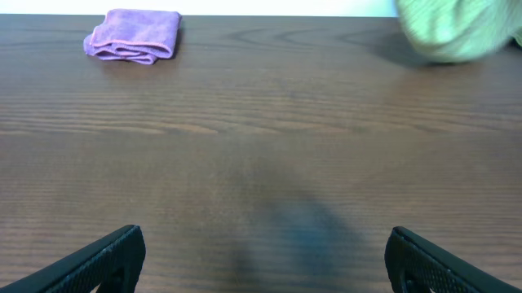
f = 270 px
[INFO] alignment offset from the gripper axis to the lime green cloth at (457,29): Right 26.0 centimetres, then up 5.9 centimetres.
[INFO] left or right from the gripper to the purple cloth at (133,37): Left.
[INFO] Tool tip up/down in camera frame to the purple cloth at (133,37): Up.
